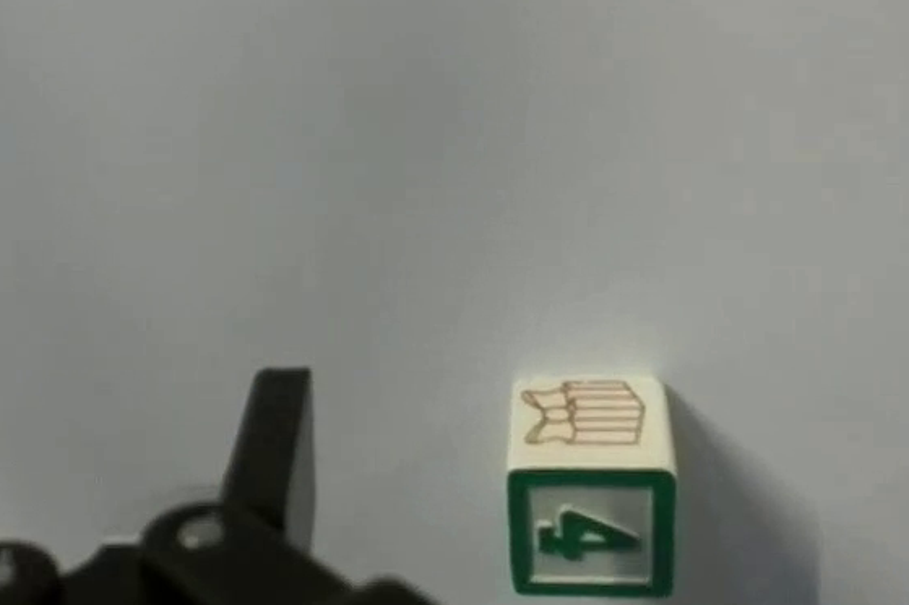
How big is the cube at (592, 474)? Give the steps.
Actual size ≈ 4.1 cm
Edge pixels: (592, 375), (592, 596)
Size in pixels = 596 - 375 = 221 px
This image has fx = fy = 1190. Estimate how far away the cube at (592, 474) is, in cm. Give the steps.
Distance = focal length · actual size / size in pixels = 1190 · 4.1 / 221 = 22.1 cm
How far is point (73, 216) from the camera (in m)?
0.232
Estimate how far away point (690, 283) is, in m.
0.221
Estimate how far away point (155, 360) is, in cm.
24.5
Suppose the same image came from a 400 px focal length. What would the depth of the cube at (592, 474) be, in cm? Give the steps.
Distance = focal length · actual size / size in pixels = 400 · 4.1 / 221 = 7.4 cm
